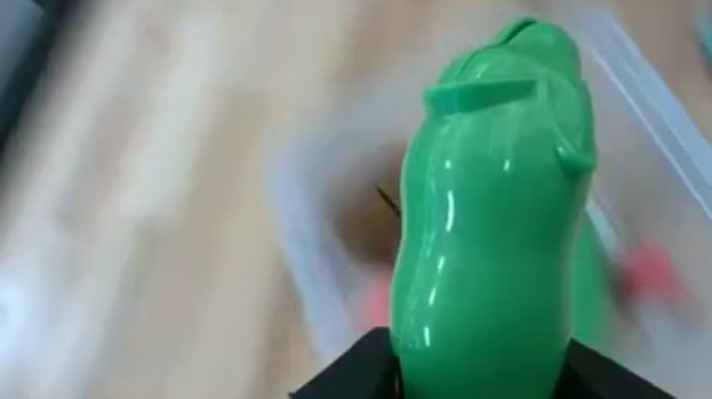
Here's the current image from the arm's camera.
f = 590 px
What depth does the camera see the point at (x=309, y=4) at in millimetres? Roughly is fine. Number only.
391

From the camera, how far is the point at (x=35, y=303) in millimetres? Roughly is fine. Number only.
354

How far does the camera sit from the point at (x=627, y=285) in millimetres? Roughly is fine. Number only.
255

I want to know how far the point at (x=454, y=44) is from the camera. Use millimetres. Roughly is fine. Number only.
346

